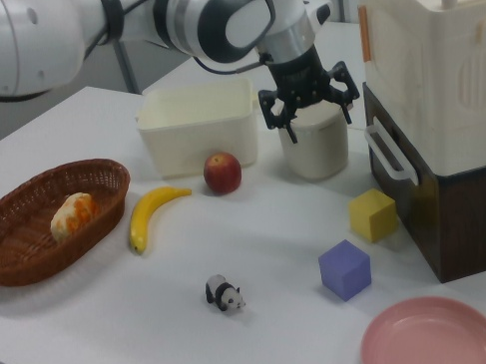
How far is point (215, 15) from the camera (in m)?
0.696
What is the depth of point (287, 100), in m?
0.906
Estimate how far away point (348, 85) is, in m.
0.905
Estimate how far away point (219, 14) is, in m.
0.697
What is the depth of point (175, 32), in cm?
73.3
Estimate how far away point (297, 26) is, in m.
0.799
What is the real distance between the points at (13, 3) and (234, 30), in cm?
24.5
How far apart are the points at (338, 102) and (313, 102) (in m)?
0.039
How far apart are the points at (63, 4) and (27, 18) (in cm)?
4.3
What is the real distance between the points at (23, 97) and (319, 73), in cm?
41.3
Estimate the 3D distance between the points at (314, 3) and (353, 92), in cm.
14.9
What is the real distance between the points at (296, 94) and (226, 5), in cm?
22.6
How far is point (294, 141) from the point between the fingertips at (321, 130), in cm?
4.7
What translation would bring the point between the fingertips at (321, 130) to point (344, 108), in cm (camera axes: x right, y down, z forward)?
3.5, -3.2, -3.5
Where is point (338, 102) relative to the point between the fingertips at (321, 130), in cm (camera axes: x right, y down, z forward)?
2.6, -4.0, -4.6
